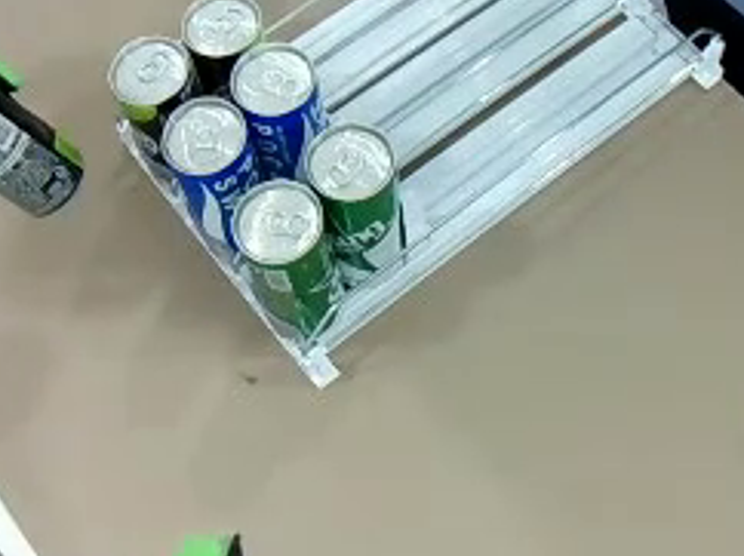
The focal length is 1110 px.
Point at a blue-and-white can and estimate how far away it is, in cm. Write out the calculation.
Pixel: (204, 142)
Opposite edges: (182, 188), (254, 152)
Span in pixels = √((254 − 182)² + (188 − 152)²) = 80 px
Real span ≈ 4.7 cm
Depth = focal length × real span ÷ span in pixels = 1110 × 4.7 ÷ 80 = 65.2 cm
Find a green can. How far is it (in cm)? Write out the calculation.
Pixel: (348, 164)
Opposite edges: (328, 211), (397, 185)
Span in pixels = √((397 − 328)² + (211 − 185)²) = 74 px
Real span ≈ 4.2 cm
Depth = focal length × real span ÷ span in pixels = 1110 × 4.2 ÷ 74 = 63.0 cm
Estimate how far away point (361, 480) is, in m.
0.692
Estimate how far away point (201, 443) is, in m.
0.697
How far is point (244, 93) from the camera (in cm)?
63.7
